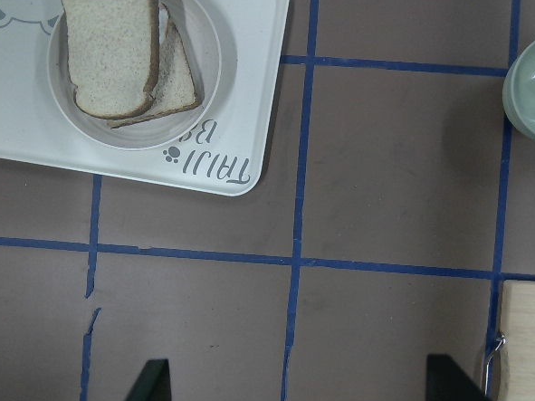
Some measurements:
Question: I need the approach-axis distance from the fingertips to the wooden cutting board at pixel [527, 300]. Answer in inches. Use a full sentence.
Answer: The fingertips would draw even with the wooden cutting board after a forward move of 12.4 inches.

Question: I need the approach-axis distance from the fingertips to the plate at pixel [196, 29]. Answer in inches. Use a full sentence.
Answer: The fingertips would draw even with the plate at pixel [196, 29] after a forward move of 14.3 inches.

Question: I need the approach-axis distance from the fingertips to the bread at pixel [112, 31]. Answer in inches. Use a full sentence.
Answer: The fingertips would draw even with the bread at pixel [112, 31] after a forward move of 12.5 inches.

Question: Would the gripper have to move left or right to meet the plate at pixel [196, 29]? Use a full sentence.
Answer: The lateral correction needed for the plate at pixel [196, 29] is to the left.

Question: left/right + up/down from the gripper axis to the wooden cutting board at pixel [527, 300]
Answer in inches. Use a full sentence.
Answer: It's 11.4 inches right and 2.8 inches down in the gripper's frame.

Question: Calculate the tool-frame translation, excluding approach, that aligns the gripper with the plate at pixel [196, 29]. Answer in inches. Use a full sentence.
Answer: It's 3.7 inches left and 9.7 inches up in the gripper's frame.

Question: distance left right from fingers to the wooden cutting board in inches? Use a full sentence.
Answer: The lateral shift required before the jaws line up with the wooden cutting board is 11.4 inches right.

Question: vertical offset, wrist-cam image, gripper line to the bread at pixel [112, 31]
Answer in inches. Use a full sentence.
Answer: According to the wrist camera, the bread at pixel [112, 31] sits relative to the claw's center line at 9.0 inches up.

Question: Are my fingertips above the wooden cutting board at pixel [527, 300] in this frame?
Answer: No.

